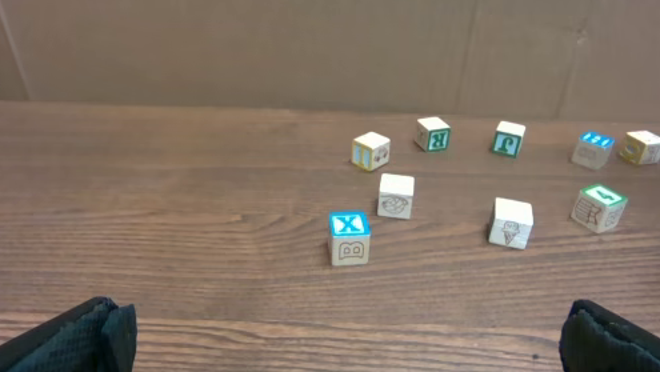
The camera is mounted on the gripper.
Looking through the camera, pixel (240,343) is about 28.7 centimetres away.
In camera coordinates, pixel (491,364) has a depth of 27.7 centimetres.
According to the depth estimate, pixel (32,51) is 61.8 centimetres from the camera.
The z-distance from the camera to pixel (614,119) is 61.0 centimetres.
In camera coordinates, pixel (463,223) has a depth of 40.1 centimetres.
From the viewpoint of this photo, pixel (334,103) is 62.4 centimetres away.
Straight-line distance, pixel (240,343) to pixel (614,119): 60.1 centimetres.
